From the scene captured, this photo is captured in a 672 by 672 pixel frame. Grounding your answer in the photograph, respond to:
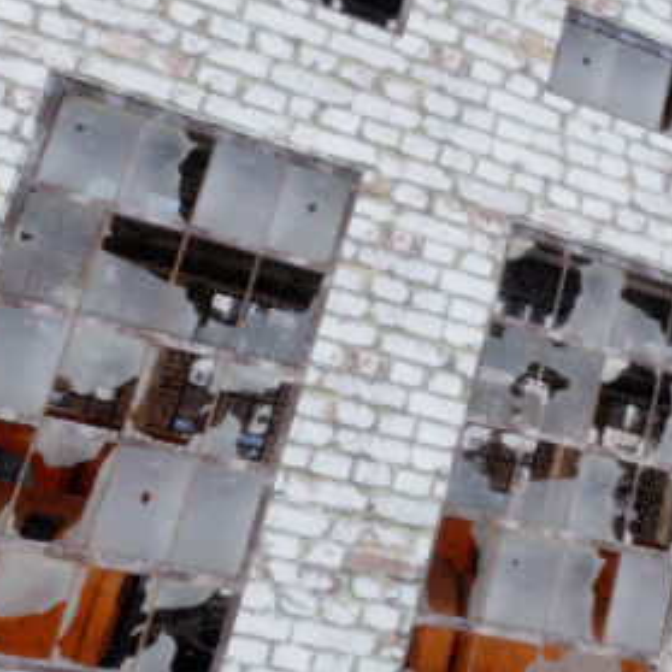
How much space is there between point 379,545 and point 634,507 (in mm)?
55244

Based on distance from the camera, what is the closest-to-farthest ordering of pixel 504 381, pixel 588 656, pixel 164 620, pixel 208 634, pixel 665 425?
pixel 588 656 < pixel 208 634 < pixel 164 620 < pixel 665 425 < pixel 504 381

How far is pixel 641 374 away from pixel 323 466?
22.2m

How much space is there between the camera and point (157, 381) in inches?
978

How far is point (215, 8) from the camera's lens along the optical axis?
7.76 m

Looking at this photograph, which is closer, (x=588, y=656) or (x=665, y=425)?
(x=588, y=656)

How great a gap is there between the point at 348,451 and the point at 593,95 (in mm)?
8838

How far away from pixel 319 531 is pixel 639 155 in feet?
17.0

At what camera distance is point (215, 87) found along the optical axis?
7719 millimetres

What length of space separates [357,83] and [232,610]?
17.1 feet

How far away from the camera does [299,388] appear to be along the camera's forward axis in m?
7.78

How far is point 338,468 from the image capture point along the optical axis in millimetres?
7618

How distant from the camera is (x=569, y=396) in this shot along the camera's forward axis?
1035 inches

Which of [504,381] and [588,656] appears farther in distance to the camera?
[504,381]

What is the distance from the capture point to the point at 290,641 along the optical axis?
751cm

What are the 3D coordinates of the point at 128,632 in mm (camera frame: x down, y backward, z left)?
(4380, -12618, 2889)

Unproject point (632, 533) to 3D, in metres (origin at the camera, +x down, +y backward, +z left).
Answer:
(11.88, -44.00, -17.84)

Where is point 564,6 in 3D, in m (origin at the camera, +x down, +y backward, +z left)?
(-3.64, -8.00, -2.52)

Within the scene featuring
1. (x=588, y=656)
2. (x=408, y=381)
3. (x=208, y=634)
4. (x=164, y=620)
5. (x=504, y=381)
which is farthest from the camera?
(x=504, y=381)

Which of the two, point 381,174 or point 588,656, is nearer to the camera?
point 381,174

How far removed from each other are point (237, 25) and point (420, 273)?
2.98m

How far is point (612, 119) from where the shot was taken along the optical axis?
798 centimetres

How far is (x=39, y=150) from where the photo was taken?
774 centimetres
